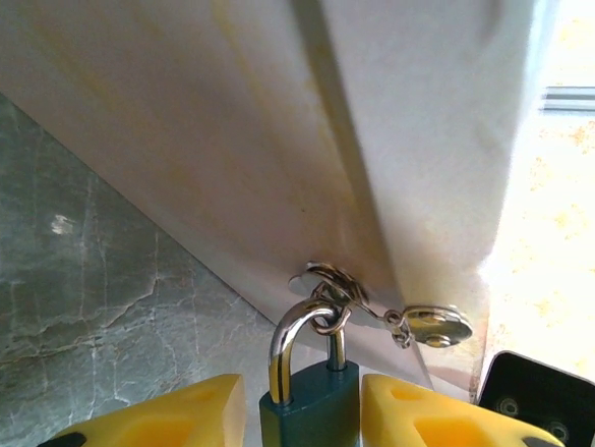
### to point at the shackle @ x=314, y=308 how must the gripper move in left right and up down
a) right 0.002 metres; down 0.024 metres
b) right 0.002 metres; up 0.024 metres
b

### Please say distance from gripper finger tip until the padlock @ x=309, y=411.
a) 0.013 metres
b) 0.025 metres
a

